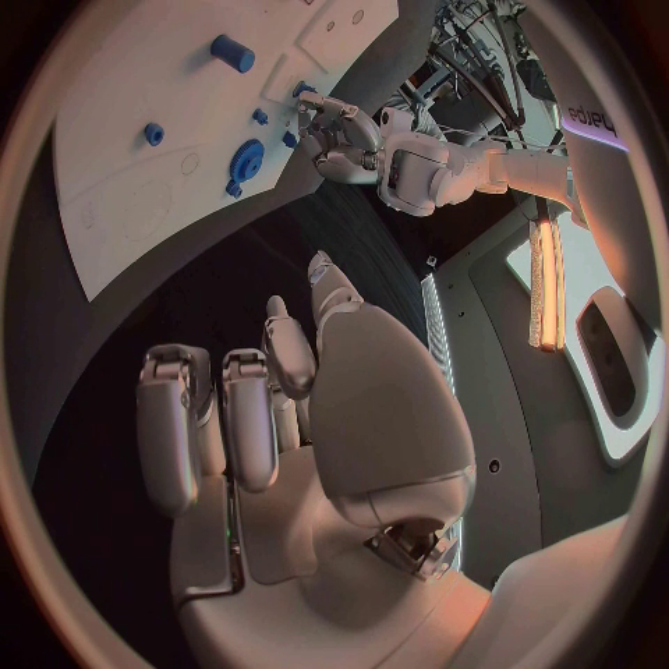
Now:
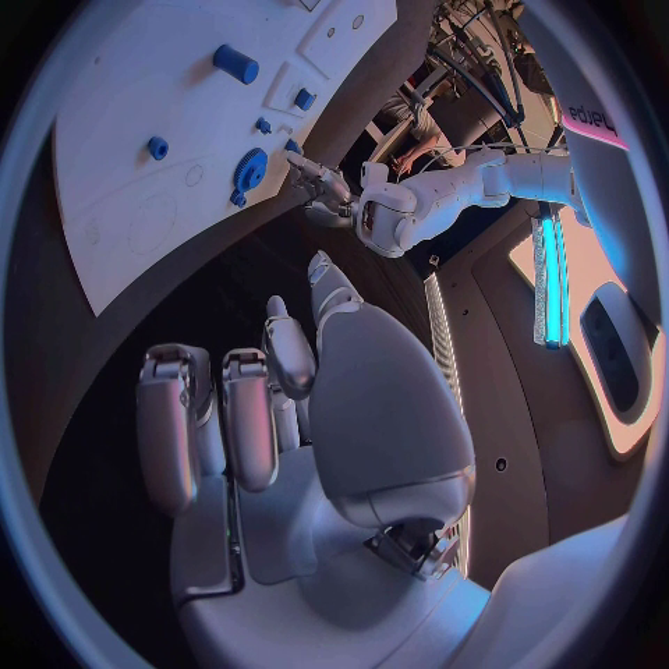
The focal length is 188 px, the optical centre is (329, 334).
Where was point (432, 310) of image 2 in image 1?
[429, 312]
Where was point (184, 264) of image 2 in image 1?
[179, 253]
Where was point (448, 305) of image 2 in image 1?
[444, 308]
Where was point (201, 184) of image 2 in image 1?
[197, 173]
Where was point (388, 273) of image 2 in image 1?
[386, 274]
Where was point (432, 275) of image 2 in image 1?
[429, 276]
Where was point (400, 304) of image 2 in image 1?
[397, 303]
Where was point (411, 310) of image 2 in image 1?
[408, 311]
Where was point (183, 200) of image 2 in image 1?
[178, 187]
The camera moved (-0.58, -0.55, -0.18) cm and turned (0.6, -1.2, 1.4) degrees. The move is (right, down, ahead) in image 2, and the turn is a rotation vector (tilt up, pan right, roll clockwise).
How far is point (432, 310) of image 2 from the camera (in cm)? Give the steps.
In image 1: (429, 312)
Lens distortion: too large to triangulate
Estimated depth ~ 222.3 cm
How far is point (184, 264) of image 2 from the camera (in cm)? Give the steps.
In image 1: (179, 253)
Lens distortion: too large to triangulate
Estimated depth ~ 24.5 cm
